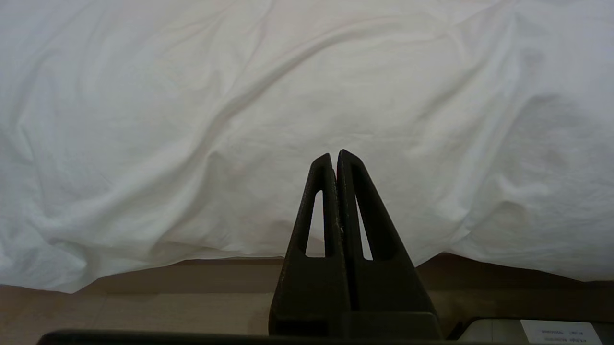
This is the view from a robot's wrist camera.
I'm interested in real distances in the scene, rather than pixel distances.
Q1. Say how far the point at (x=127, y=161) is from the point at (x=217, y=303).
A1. about 553 millimetres

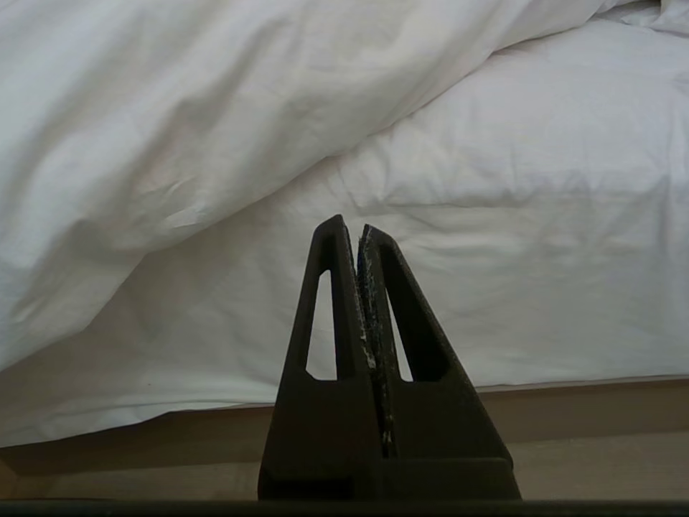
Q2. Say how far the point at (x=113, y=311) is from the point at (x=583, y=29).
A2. about 576 millimetres

